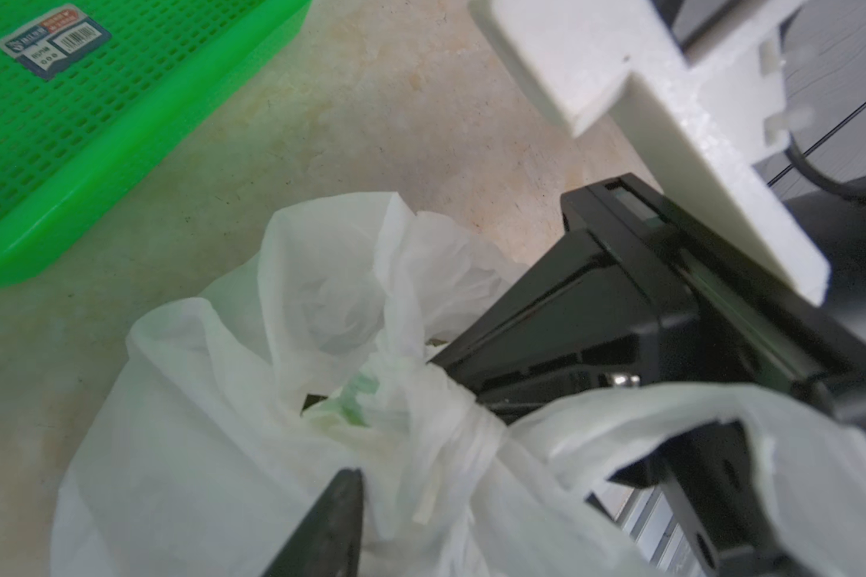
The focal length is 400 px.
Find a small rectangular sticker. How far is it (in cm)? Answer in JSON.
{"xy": [52, 41], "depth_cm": 27.1}
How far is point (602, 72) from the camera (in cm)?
6.5
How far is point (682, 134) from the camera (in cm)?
7.0
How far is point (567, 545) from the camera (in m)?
0.072
